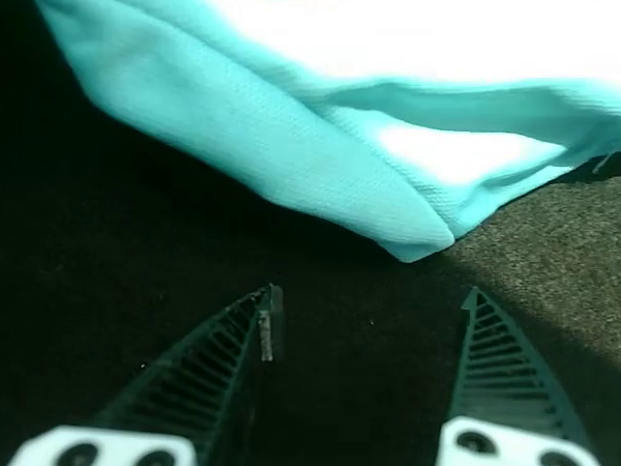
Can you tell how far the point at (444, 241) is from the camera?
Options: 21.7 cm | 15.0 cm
15.0 cm

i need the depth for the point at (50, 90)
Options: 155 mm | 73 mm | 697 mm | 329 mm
155 mm

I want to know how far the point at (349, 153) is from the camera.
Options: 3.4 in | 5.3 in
5.3 in

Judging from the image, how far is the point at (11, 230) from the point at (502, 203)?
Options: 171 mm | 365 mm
171 mm

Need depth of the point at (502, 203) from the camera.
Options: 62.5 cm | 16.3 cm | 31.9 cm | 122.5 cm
16.3 cm

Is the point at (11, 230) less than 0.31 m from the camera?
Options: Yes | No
Yes

